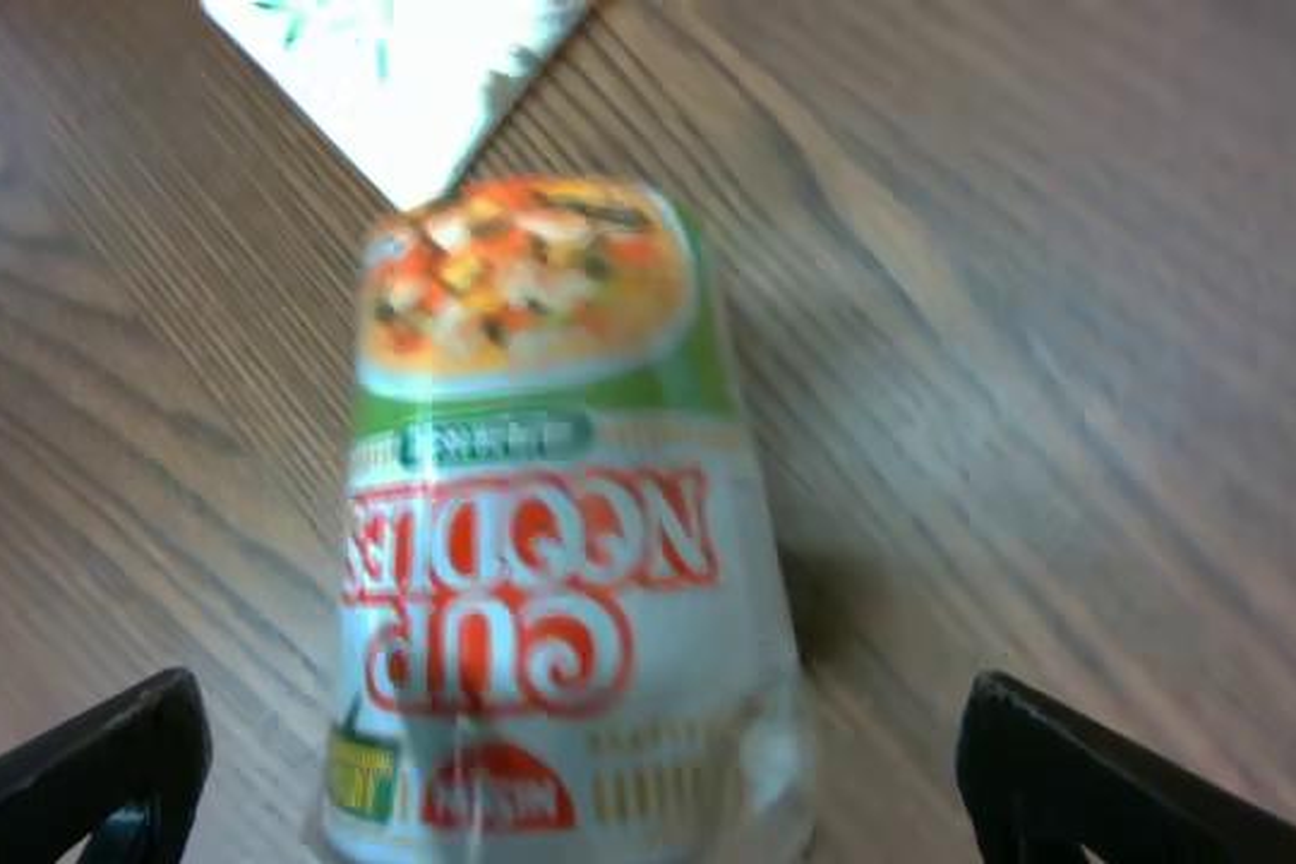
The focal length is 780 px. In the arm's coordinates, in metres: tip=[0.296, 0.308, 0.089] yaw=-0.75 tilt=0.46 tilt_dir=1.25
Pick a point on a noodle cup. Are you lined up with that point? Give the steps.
Noodle cup: pixel (538, 505)
Spot straight below the gripper: (595, 681)
Offset right in the picture ~ -0.009 m
Offset up in the picture ~ 0.024 m
Picture right, in the arm's axes = (cos(yaw), sin(yaw)) = (cos(-0.75), sin(-0.75)) = (0.732, -0.682)
Picture up, in the arm's axes = (-sin(yaw), cos(yaw)) = (0.682, 0.732)
Move = offset right * picture right + offset up * picture up = -0.009 * (0.732, -0.682) + 0.024 * (0.682, 0.732) = (0.010, 0.024) m
New position = tip + move = (0.296, 0.308) + (0.010, 0.024) = (0.306, 0.332) m
Length of the move = sqrt(0.010**2 + 0.024**2) = 0.026 m
Lined up (within 0.02 m)? 0.026 >= 0.02, so no
